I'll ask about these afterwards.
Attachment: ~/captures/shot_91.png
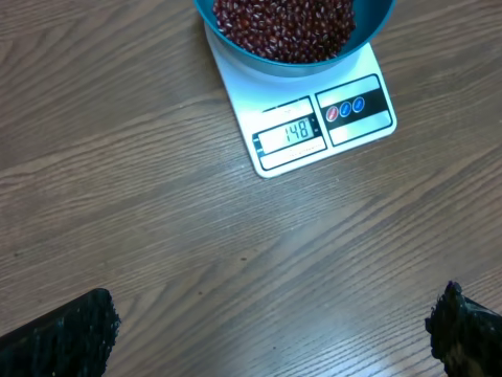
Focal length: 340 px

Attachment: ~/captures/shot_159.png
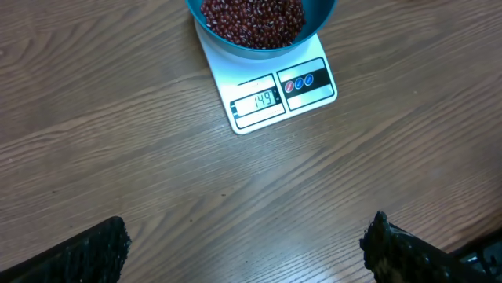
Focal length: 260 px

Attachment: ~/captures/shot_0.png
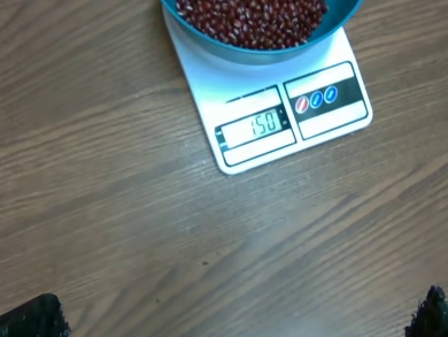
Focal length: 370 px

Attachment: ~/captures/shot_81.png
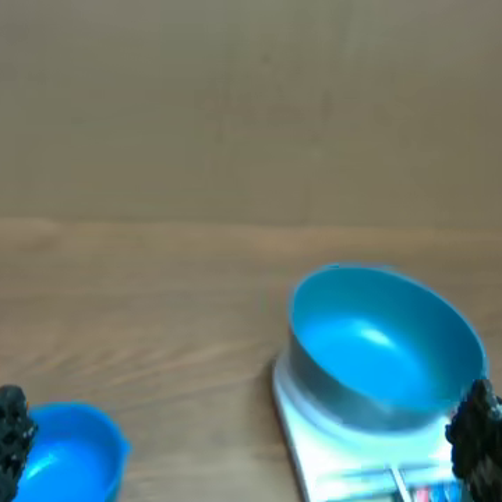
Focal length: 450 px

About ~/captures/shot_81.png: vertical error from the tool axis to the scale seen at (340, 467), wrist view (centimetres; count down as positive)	23.8
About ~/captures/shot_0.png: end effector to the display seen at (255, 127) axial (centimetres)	25.4
